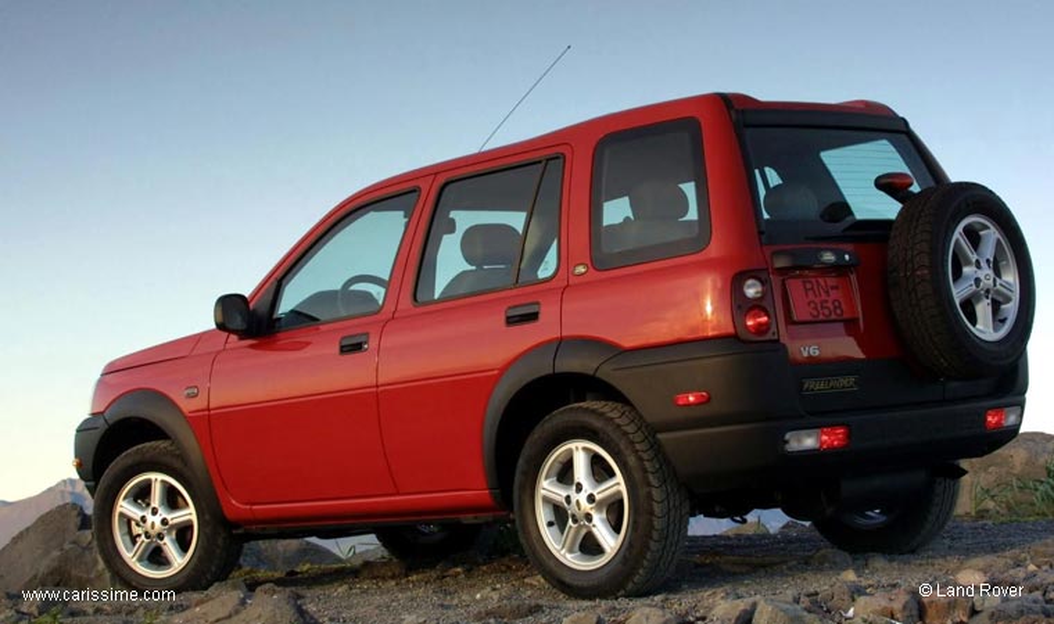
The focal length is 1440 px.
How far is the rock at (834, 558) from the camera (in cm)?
662.1
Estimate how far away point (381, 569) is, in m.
8.29
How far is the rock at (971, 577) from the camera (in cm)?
552.7
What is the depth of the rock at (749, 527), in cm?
1035.9
